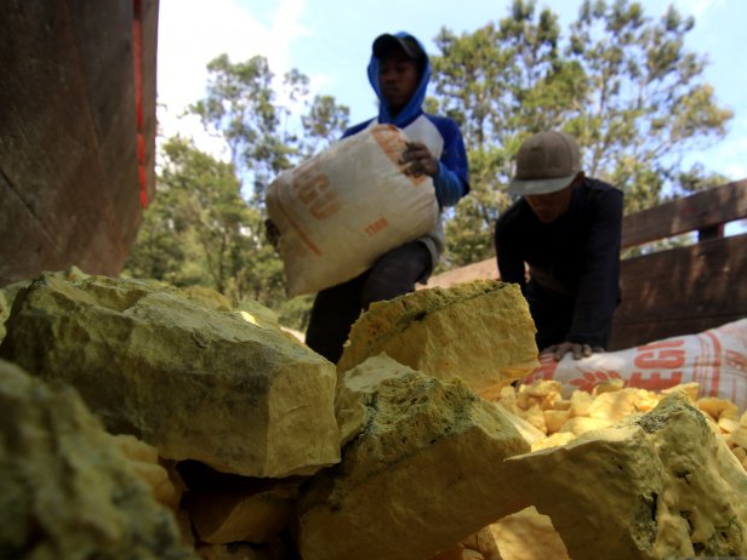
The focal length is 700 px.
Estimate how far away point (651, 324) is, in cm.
297.4
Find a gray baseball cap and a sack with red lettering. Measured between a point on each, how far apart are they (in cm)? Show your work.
Gray baseball cap: pixel (546, 164), depth ≈ 236.6 cm
Sack with red lettering: pixel (680, 365), depth ≈ 210.8 cm
Gap across the image ≈ 74.7 cm
Depth gap = 236.6 − 210.8 = 25.8 cm
Distance = √(gap across the image² + depth gap²) = √(74.7² + 25.8²) = 79.0 cm
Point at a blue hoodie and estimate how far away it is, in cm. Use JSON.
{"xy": [425, 133], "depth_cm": 212.6}
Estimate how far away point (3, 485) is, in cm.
66.4
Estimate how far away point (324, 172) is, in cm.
183.2
